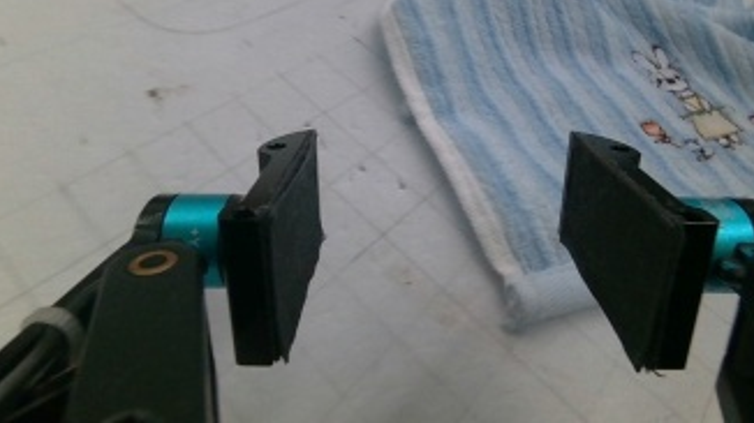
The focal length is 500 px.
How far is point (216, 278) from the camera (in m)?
0.077
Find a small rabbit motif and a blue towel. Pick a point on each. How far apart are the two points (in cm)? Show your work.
Small rabbit motif: at (715, 128), depth: about 21.3 cm
Blue towel: at (567, 21), depth: about 22.8 cm
Gap in the image plane: about 7.6 cm
Depth gap = 22.8 - 21.3 = 1.5 cm
Straight-line distance = sqrt(gap in the image plane^2 + depth gap^2) = sqrt(7.6^2 + 1.5^2) = 7.7 cm
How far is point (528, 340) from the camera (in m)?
0.139
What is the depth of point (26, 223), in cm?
13.2
